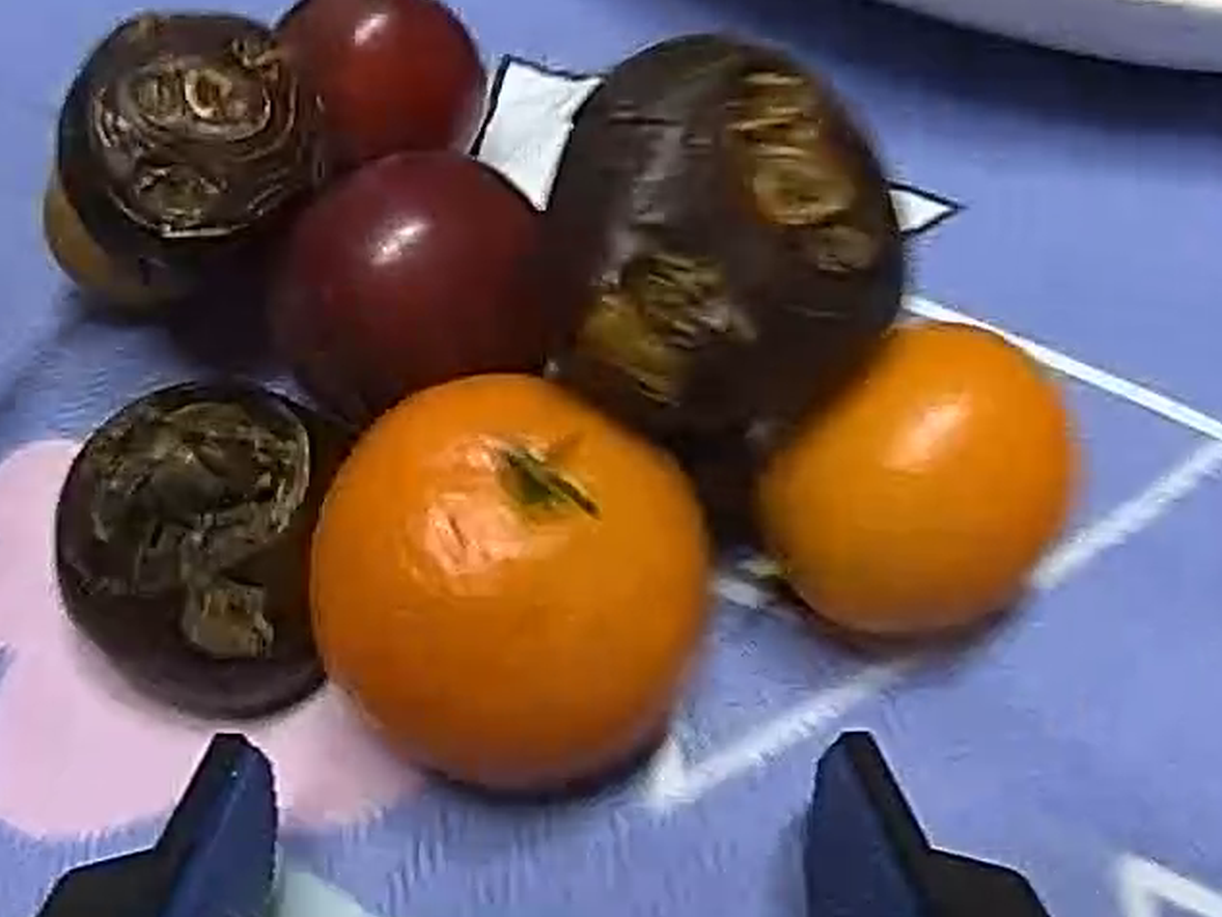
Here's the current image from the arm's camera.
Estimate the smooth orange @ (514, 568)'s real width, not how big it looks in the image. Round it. Roughly 4 cm.
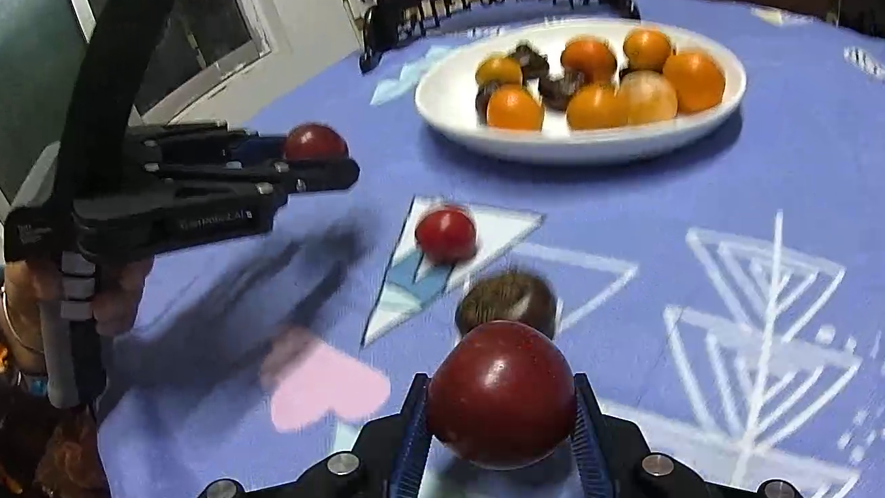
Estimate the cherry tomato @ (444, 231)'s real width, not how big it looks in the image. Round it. Roughly 3 cm.
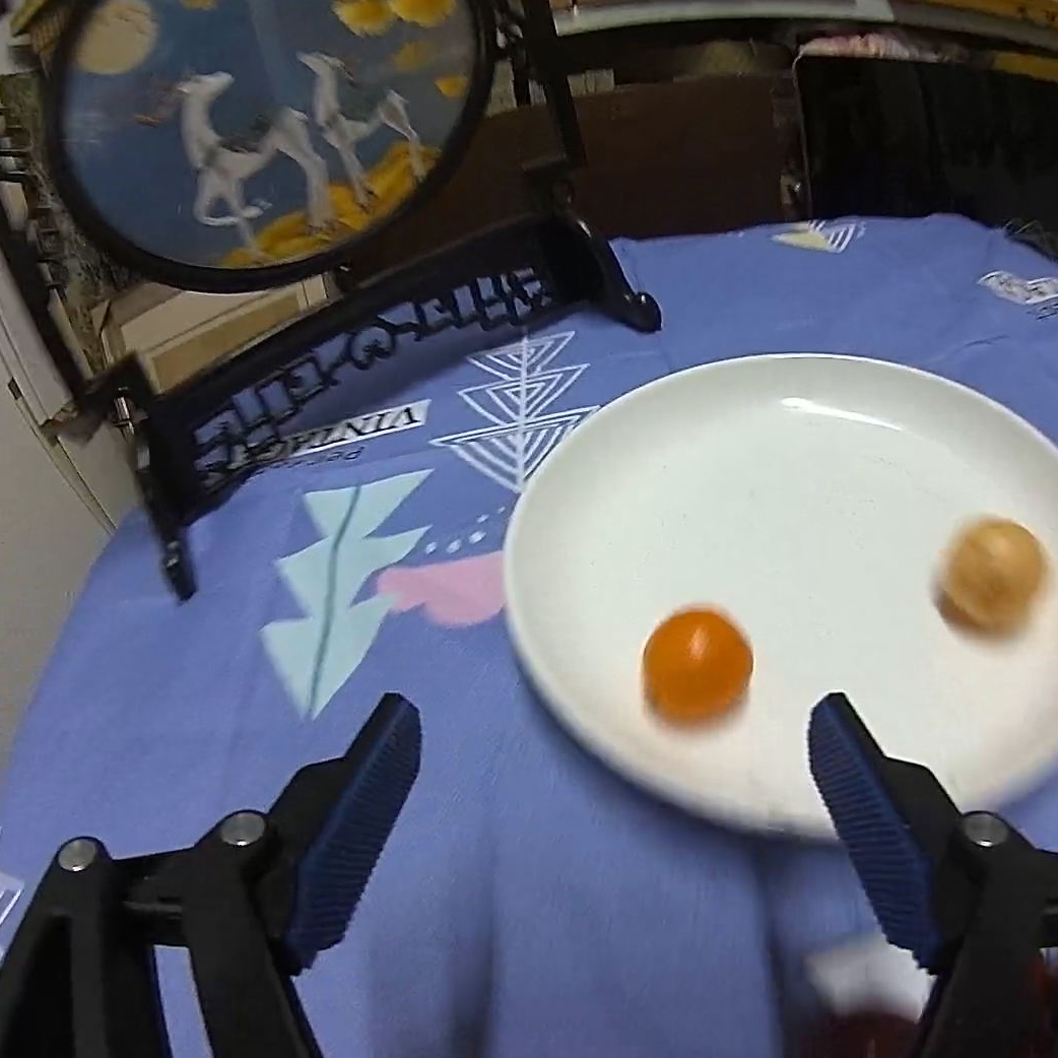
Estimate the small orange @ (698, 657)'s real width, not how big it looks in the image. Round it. Roughly 4 cm.
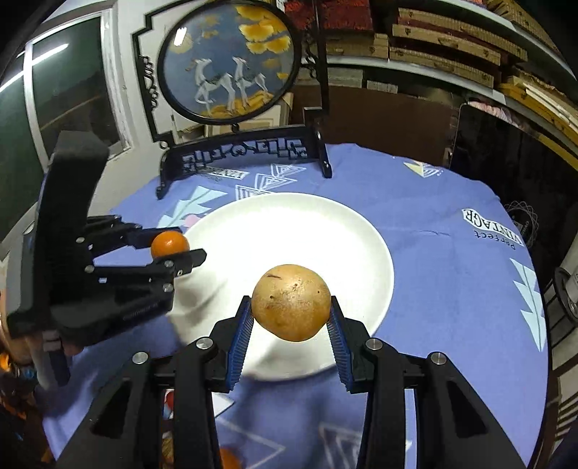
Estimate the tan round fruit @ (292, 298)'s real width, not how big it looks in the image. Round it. Roughly 4 cm.
